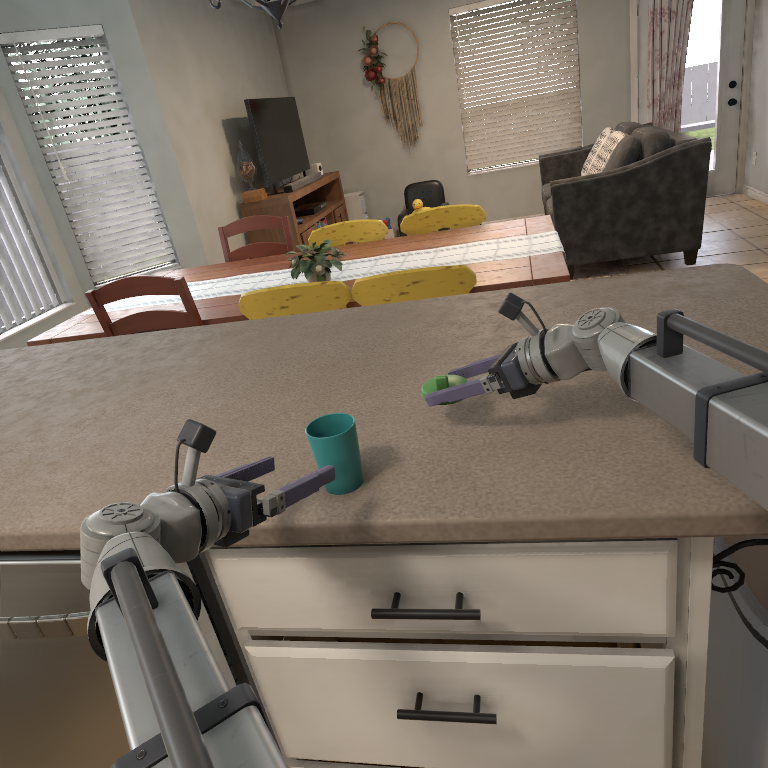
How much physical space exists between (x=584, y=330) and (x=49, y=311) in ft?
12.683

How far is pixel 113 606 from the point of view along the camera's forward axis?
0.406 m

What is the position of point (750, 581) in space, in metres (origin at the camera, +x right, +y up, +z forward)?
(0.531, -0.286, 0.868)

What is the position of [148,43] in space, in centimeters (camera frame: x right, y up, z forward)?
(-153.0, 221.2, 389.8)

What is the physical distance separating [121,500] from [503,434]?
56.3 centimetres

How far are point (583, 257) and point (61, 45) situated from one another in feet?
11.832

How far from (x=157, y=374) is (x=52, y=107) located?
3.216 meters

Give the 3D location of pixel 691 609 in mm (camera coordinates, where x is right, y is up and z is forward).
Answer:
(385, -283, 752)

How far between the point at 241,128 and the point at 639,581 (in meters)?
5.258

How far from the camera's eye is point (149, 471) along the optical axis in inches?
37.14

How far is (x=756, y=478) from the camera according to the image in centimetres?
46.2

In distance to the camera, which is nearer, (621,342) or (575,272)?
(621,342)

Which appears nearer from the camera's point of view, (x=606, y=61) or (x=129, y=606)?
(x=129, y=606)

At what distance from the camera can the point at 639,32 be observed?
18.090 ft

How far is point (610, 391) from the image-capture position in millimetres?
907

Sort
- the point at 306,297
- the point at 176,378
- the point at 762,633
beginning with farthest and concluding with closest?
the point at 306,297 → the point at 176,378 → the point at 762,633

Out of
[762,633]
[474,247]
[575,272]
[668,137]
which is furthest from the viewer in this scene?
[575,272]

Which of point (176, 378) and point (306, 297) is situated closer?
point (176, 378)

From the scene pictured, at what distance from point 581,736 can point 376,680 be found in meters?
0.303

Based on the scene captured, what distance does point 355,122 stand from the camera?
6.295 m

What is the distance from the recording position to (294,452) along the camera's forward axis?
91.4cm

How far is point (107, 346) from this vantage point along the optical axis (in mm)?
1642

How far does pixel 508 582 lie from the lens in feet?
2.493
